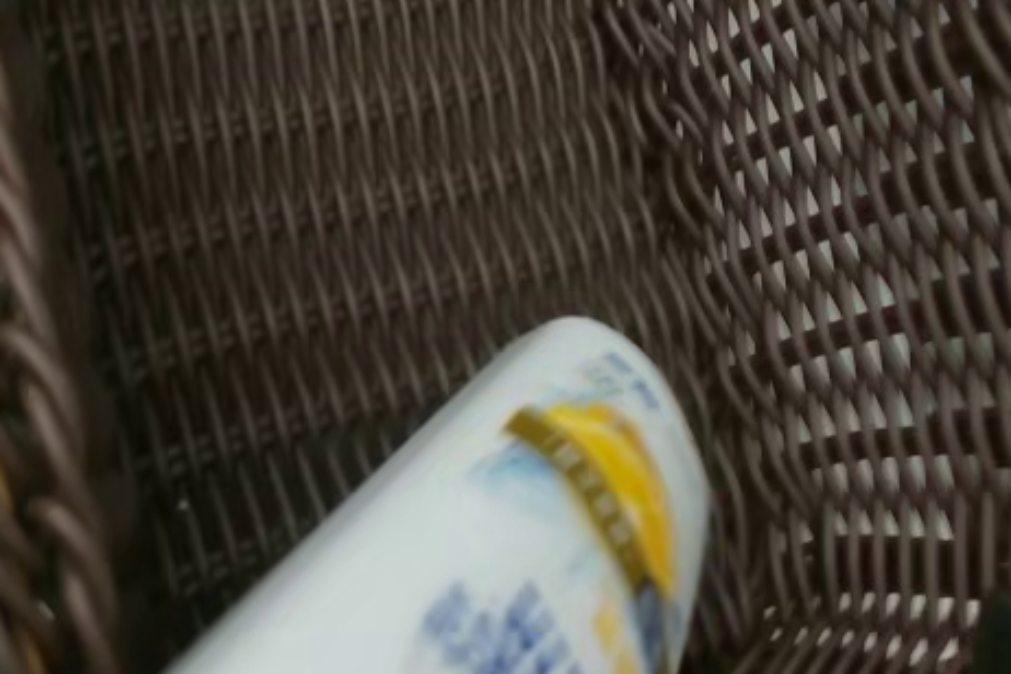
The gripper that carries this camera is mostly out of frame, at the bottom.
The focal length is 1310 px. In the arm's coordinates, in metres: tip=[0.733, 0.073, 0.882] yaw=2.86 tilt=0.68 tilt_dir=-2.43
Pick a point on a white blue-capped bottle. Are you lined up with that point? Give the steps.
White blue-capped bottle: at (482, 583)
Spot straight below the gripper: (349, 637)
Gap right in the image ≈ 0.022 m
Gap up in the image ≈ 0.005 m
Image right, in the arm's axes = (cos(yaw), sin(yaw)) = (cos(2.86), sin(2.86)) = (-0.961, 0.278)
Image up, in the arm's axes = (-sin(yaw), cos(yaw)) = (-0.278, -0.961)
Move = gap right × image right + gap up × image up = 0.022 × (-0.961, 0.278) + 0.005 × (-0.278, -0.961) = (-0.023, 0.001) m
New position = tip + move = (0.733, 0.073) + (-0.023, 0.001) = (0.710, 0.074) m
Distance to move = √((-0.023)² + 0.001²) = 0.023 m
Lined up (within 0.02 m)? 0.023 ≥ 0.02, so no
